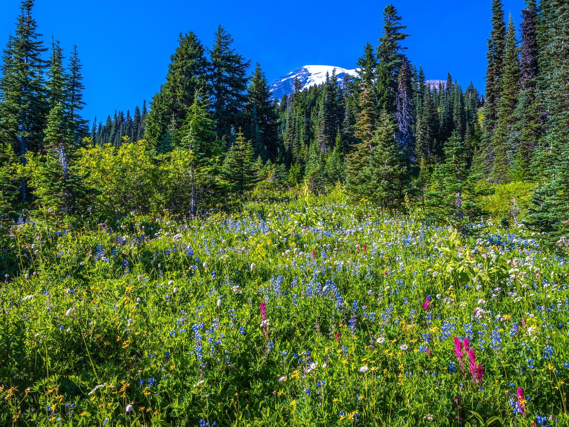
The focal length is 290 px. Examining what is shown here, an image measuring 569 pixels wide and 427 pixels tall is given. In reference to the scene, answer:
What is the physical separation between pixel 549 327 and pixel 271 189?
1807 cm

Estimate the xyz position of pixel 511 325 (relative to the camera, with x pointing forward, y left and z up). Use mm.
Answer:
(3424, -2848, -1404)

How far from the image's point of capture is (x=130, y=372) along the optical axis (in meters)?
3.11

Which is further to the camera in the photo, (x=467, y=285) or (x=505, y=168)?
(x=505, y=168)

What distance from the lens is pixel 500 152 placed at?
114ft

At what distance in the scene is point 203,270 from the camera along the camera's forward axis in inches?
220

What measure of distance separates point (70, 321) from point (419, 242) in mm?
6465

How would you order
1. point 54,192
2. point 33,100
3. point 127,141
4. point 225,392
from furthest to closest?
point 33,100
point 127,141
point 54,192
point 225,392

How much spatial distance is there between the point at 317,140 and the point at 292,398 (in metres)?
58.2

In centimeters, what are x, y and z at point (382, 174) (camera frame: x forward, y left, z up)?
(1185, -413, 165)

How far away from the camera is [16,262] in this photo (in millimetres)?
6242

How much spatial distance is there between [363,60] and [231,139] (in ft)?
55.4

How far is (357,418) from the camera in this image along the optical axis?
234 centimetres

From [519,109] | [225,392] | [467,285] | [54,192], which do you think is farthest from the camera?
[519,109]

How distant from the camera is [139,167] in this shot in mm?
11510

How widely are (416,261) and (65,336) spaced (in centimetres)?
542

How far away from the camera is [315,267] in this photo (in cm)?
533

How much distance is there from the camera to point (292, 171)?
94.5ft

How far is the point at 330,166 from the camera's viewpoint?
31.7 m

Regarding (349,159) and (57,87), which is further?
(57,87)

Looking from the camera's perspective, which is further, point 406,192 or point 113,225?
point 406,192

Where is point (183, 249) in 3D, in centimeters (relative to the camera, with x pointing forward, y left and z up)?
(633, 210, -76)

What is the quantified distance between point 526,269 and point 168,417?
5.81 metres
